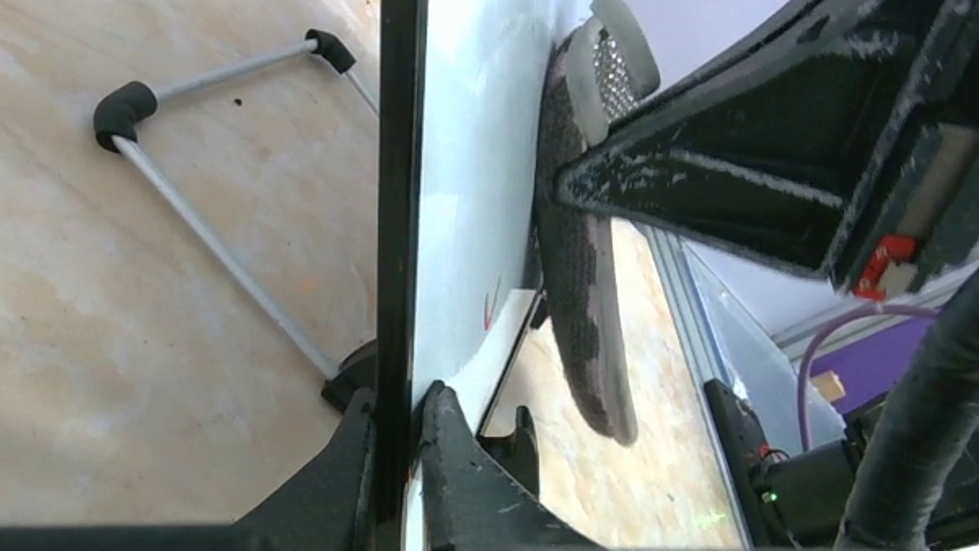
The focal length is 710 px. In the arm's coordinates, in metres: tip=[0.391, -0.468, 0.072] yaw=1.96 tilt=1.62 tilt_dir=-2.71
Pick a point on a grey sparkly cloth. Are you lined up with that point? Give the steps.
Grey sparkly cloth: at (575, 232)
Where the gripper would land if lowered straight down: (402, 404)
Gap right in the picture: about 0.054 m
Gap up in the picture: about 0.083 m
Picture right, in the arm's axes = (cos(yaw), sin(yaw)) = (cos(1.96), sin(1.96)) = (-0.379, 0.925)
Picture up, in the arm's axes = (-sin(yaw), cos(yaw)) = (-0.925, -0.379)
Move = gap right * picture right + gap up * picture up = 0.054 * (-0.379, 0.925) + 0.083 * (-0.925, -0.379) = (-0.097, 0.018) m
Target = tip + move = (0.391, -0.468) + (-0.097, 0.018) = (0.294, -0.450) m
Length of the move = sqrt((-0.097)^2 + 0.018^2) = 0.099 m
Lined up (within 0.02 m)? 0.099 >= 0.02, so no
